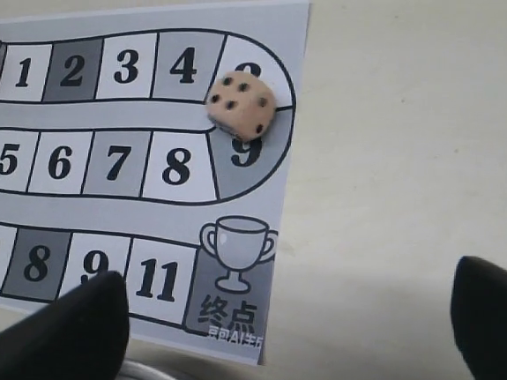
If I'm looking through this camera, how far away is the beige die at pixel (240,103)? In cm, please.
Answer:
About 23.6cm.
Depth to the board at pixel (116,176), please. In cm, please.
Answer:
About 28.3cm from the camera.
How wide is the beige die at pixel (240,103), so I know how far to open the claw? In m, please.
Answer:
0.038m, roughly.
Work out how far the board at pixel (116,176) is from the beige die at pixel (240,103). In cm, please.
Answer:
Close to 10.3cm.
